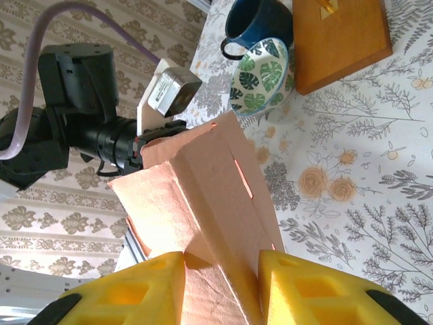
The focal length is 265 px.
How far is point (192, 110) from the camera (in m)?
0.667
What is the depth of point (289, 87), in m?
0.373
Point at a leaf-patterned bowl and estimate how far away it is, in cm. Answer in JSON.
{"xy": [260, 74], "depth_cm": 44.6}
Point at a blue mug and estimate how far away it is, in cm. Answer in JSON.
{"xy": [253, 20], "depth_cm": 38.1}
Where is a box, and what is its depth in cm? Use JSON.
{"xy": [216, 196], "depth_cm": 8.7}
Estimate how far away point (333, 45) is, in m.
0.342
